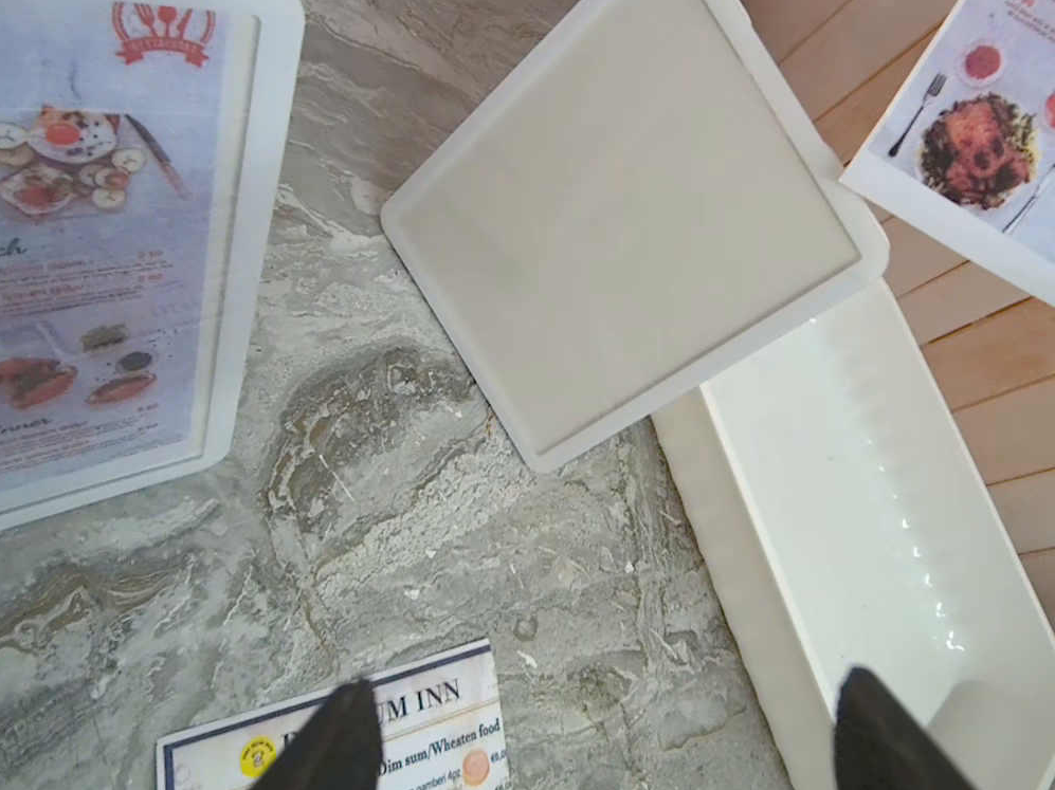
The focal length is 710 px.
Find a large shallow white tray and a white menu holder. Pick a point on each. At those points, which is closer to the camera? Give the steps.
Large shallow white tray: pixel (859, 556), depth ≈ 51.9 cm
White menu holder: pixel (626, 225), depth ≈ 32.4 cm
Comparison: 32.4 < 51.9
Closer to the camera: white menu holder
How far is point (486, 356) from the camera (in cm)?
38.5
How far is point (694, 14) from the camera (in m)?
0.289
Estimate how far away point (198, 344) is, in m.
0.242
